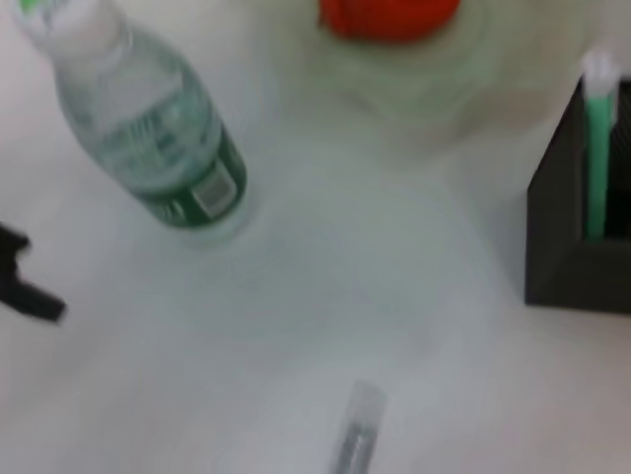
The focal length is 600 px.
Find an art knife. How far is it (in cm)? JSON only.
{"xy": [355, 445], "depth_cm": 28.9}
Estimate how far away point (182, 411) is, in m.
0.311
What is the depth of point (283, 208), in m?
0.350
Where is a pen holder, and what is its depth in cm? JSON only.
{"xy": [582, 248], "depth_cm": 22.6}
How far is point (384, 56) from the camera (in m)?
0.380
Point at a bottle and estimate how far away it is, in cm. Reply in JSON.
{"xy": [149, 129], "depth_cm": 24.4}
